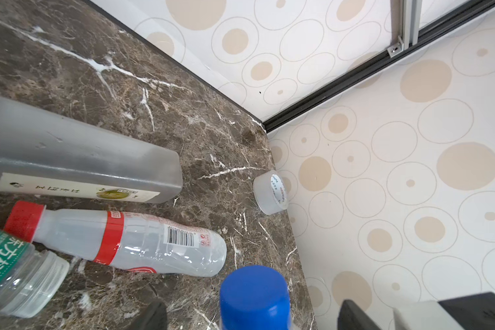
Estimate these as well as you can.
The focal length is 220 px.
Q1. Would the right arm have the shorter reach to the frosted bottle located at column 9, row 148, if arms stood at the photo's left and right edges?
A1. No

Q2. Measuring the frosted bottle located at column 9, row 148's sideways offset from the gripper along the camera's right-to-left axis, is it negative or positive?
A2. Positive

